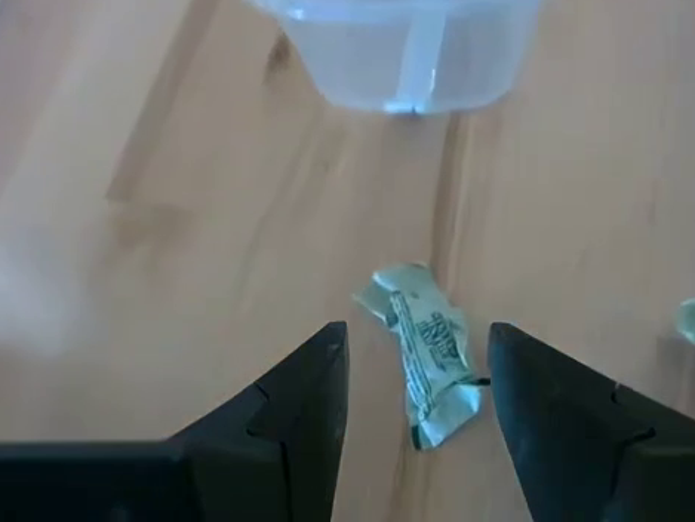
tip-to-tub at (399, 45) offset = Left: 0.4 cm / up: 6.5 cm / forward: 3.8 cm.
